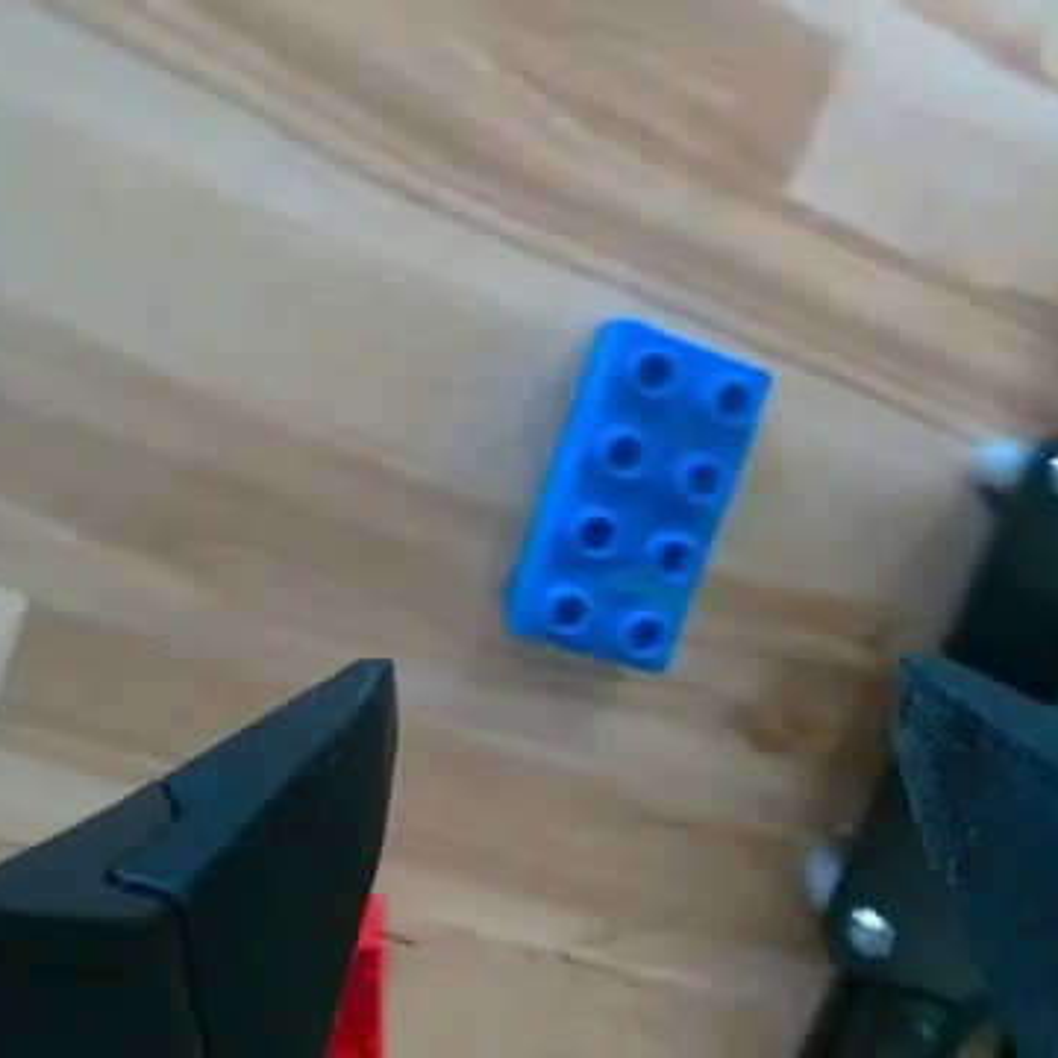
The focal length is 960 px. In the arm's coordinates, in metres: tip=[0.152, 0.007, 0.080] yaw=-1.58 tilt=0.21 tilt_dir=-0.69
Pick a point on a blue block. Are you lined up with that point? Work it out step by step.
Blue block: pixel (668, 407)
Where the gripper would land: (563, 549)
Offset right in the picture: about 0.021 m
Offset up in the picture: about 0.027 m
Picture right, in the arm's axes = (cos(yaw), sin(yaw)) = (cos(-1.58), sin(-1.58)) = (-0.009, -1.000)
Picture up, in the arm's axes = (-sin(yaw), cos(yaw)) = (1.000, -0.009)
Move = offset right * picture right + offset up * picture up = 0.021 * (-0.009, -1.000) + 0.027 * (1.000, -0.009) = (0.027, -0.021) m
New position = tip + move = (0.152, 0.007) + (0.027, -0.021) = (0.179, -0.014) m
Distance to move = sqrt(0.027^2 + (-0.021)^2) = 0.034 m
Lined up (within 0.02 m)? 0.034 >= 0.02, so no
